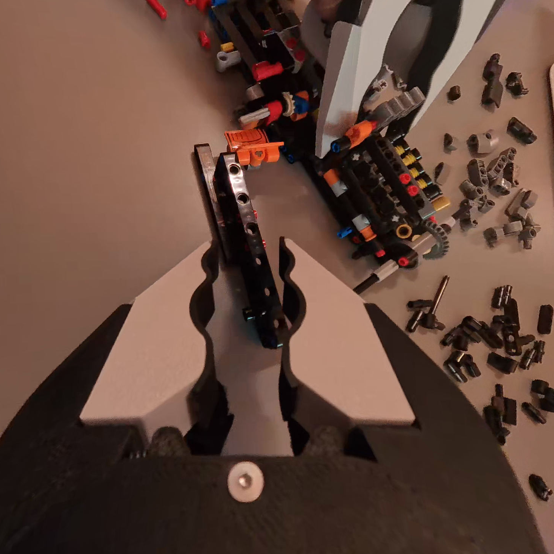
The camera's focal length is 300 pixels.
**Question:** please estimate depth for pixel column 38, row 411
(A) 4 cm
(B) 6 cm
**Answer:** (B)

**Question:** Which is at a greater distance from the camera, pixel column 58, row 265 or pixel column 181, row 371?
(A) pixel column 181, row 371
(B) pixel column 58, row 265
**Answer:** (B)

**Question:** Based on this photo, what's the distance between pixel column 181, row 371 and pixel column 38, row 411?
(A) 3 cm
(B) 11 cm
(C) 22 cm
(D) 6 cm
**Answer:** (A)

